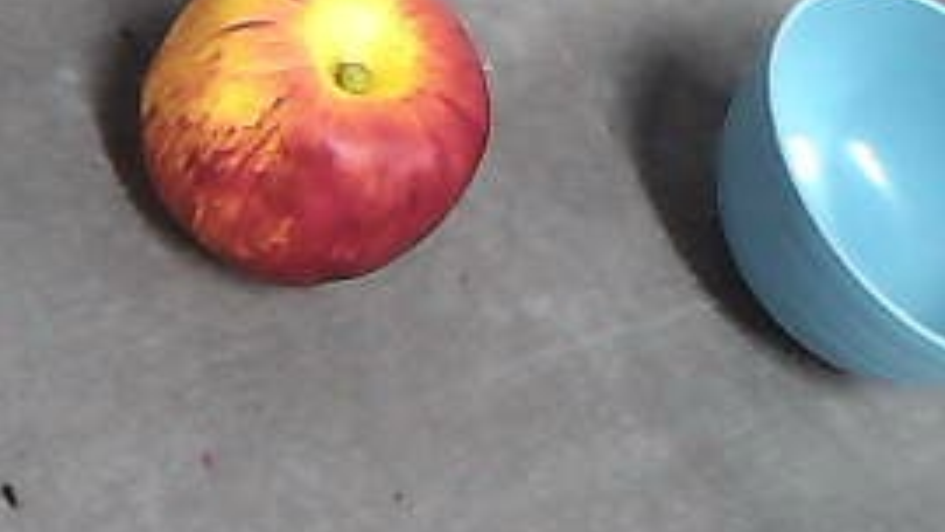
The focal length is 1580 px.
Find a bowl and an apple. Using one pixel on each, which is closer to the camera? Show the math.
Bowl: at (908, 194), depth ≈ 48.9 cm
Apple: at (316, 99), depth ≈ 32.6 cm
Compare the depths: 32.6 < 48.9
Answer: apple
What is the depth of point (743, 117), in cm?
42.6
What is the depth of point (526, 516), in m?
0.38
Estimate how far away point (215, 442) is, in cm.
34.9
